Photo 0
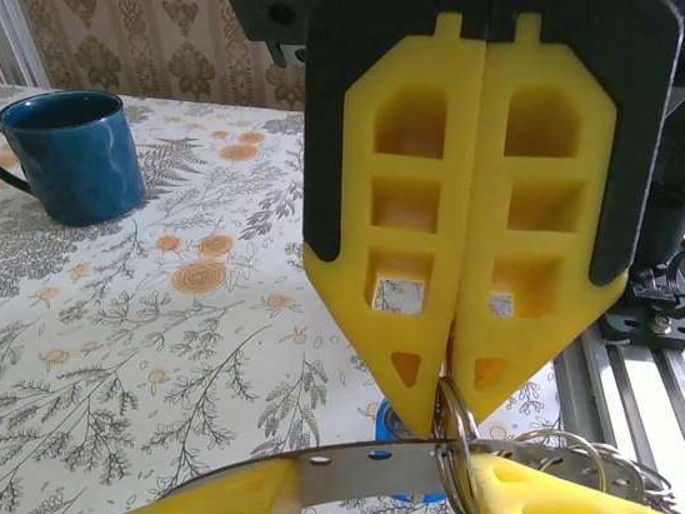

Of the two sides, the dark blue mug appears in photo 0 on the left.
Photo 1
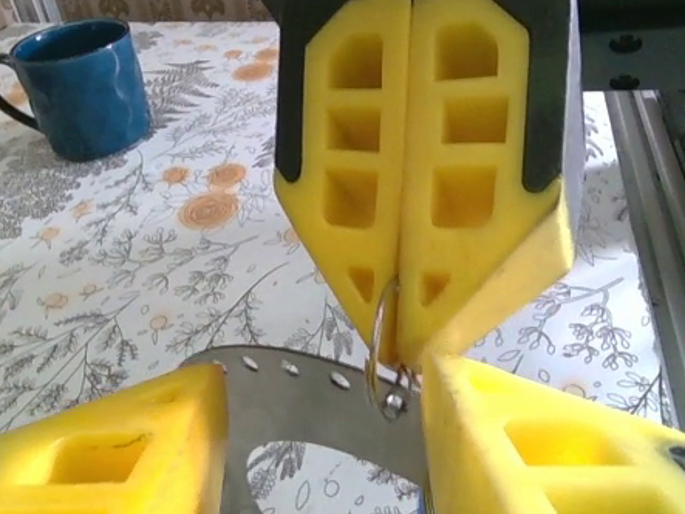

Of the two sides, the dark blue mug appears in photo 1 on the left.
